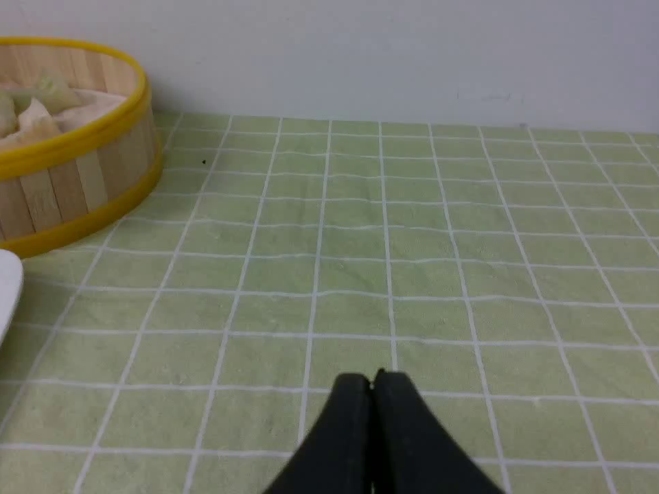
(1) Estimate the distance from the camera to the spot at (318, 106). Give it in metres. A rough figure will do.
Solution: 0.60
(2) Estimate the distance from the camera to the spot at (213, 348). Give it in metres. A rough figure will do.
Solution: 0.35
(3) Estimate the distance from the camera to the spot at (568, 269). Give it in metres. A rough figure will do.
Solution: 0.41
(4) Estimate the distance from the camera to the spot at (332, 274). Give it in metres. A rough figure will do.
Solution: 0.40
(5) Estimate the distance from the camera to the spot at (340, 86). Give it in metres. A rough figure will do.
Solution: 0.59
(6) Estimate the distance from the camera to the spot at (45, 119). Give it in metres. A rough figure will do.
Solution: 0.46
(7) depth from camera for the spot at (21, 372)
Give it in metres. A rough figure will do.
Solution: 0.33
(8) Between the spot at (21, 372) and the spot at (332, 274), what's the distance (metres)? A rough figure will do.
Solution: 0.18
